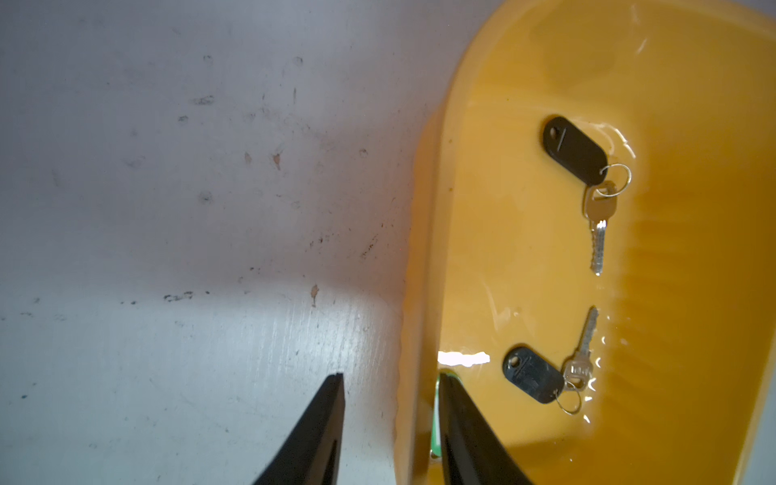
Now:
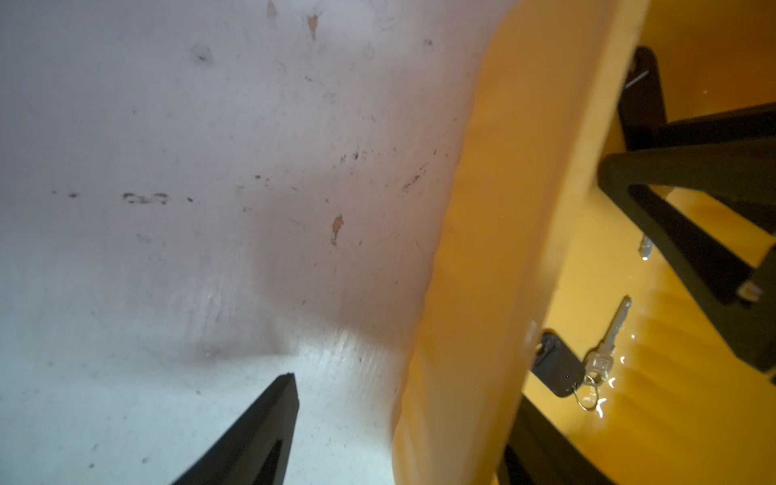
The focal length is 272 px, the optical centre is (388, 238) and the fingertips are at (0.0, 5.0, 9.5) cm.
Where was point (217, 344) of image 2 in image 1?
[237, 392]
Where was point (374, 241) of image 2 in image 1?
[345, 298]
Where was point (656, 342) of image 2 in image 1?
[626, 345]
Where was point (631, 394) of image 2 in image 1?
[614, 396]
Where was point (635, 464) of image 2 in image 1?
[624, 459]
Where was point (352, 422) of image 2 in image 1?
[350, 444]
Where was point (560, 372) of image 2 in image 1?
[538, 380]
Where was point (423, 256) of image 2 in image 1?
[387, 304]
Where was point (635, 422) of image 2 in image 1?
[620, 422]
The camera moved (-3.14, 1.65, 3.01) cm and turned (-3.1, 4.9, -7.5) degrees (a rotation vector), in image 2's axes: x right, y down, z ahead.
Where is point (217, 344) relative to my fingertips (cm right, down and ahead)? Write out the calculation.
In image 1: (237, 392)
Lens distortion: small
With the camera's turn undone = (237, 392) rotated by (3.1, -4.9, 7.5) degrees = (191, 358)
Parallax in x = 191 - 217 = -26 px
Pixels from centre = 191 - 388 = -197 px
Depth = (focal length * move right - pixels from centre * move ahead) / parallax = (272 * (-3.14) - (-197) * 3.01) / (-26) = (-854.08 - (-592.97)) / (-26) = -261.11 / (-26) = 10.0 cm
Right of the camera: about -6.3 cm
Down from the camera: about 3.6 cm
From the fingertips = (right, down, depth) - fingertips = (-6.3, 3.6, 10.0) - (0.0, 5.0, 9.5) = (-6.3, -1.4, 0.5) cm
Between the fingers? no
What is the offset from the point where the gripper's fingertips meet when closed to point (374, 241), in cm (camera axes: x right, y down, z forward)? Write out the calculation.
In image 1: (345, 298)
Lens distortion: small
With the camera's turn undone = (345, 298) rotated by (3.1, -4.9, 7.5) degrees = (315, 276)
Parallax in x = 315 - 374 = -59 px
Pixels from centre = 315 - 388 = -73 px
Depth = (focal length * move right - pixels from centre * move ahead) / parallax = (272 * (-3.14) - (-73) * 3.01) / (-59) = (-854.08 - (-219.73)) / (-59) = -634.35 / (-59) = 10.8 cm
Right of the camera = (x - centre x) * depth / focal length = (374 - 388) * 10.8 / 272 = -0.6 cm
Down from the camera = (y - centre y) * depth / focal length = (241 - 238) * 10.8 / 272 = 0.1 cm
From the fingertips = (right, down, depth) - fingertips = (-0.6, 0.1, 10.8) - (0.0, 5.0, 9.5) = (-0.6, -4.9, 1.3) cm
Between the fingers? no
